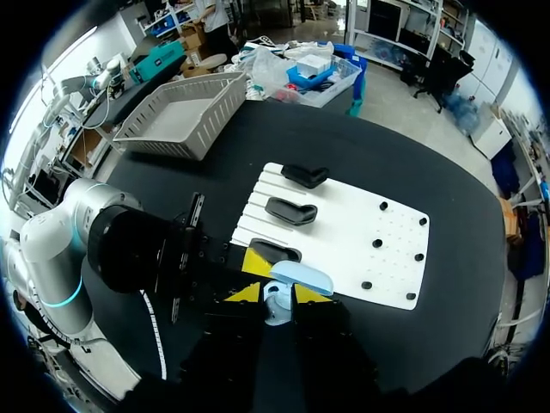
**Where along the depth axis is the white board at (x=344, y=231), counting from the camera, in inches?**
It's roughly 9.6 inches from the lens.

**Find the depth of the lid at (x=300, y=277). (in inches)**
I'd estimate 4.7 inches.

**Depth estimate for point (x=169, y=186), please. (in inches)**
The camera is 12.4 inches from point (x=169, y=186).

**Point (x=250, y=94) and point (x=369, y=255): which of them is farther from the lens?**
That would be point (x=250, y=94).

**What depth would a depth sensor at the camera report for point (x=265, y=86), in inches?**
I'd estimate 21.0 inches.

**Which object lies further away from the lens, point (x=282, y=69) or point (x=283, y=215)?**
Point (x=282, y=69) is farther.

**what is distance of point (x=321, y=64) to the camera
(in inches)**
19.0 inches from the camera.

